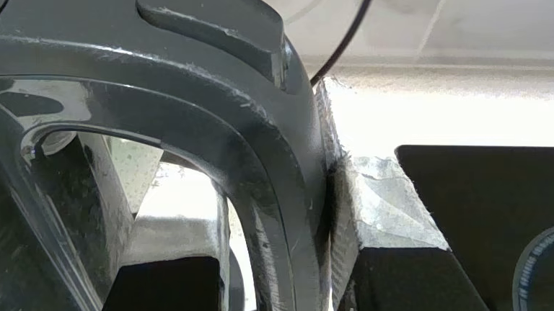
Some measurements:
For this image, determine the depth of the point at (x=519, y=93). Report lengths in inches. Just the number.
20.4
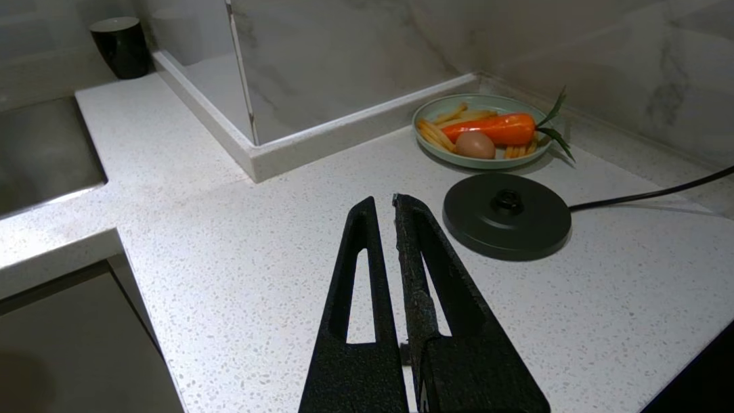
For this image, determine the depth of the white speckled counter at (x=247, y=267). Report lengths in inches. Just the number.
18.2
